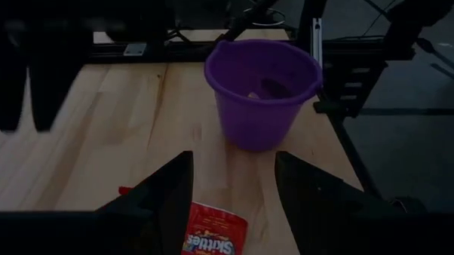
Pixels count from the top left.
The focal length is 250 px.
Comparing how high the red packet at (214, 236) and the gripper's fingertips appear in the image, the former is lower.
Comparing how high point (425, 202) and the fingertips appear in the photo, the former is lower.
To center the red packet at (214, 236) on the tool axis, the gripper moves 0 inches left and 7 inches down.
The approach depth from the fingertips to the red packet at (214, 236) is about 5 inches.
